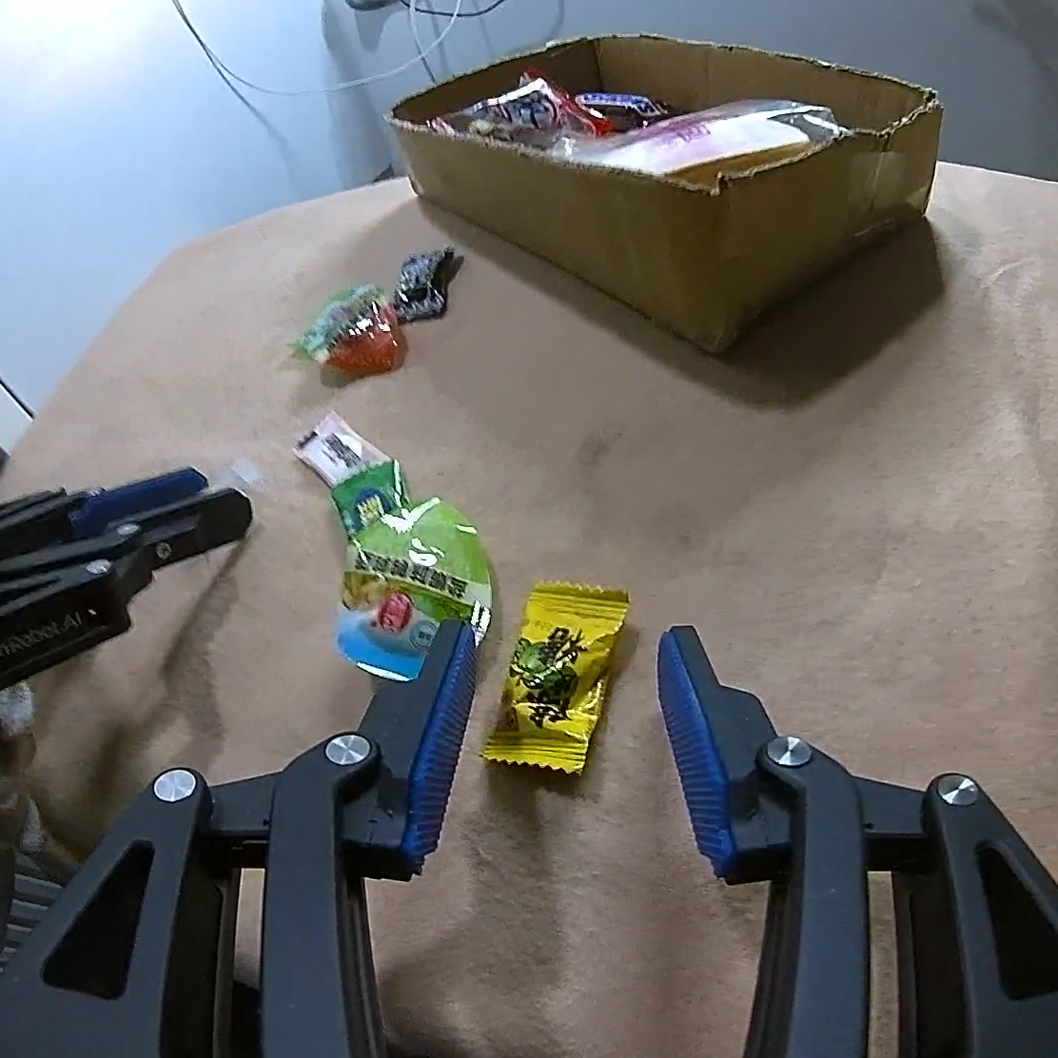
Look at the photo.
0.013 m of clearance, enough for the yellow candy? no
What distance separates the cardboard box from the camera? Reply in plain English. It's roughly 0.16 m from the lens.
Please give distance of the cardboard box near (x=707, y=261) from the yellow candy near (x=558, y=673). Reply in plain English. Close to 0.12 m.
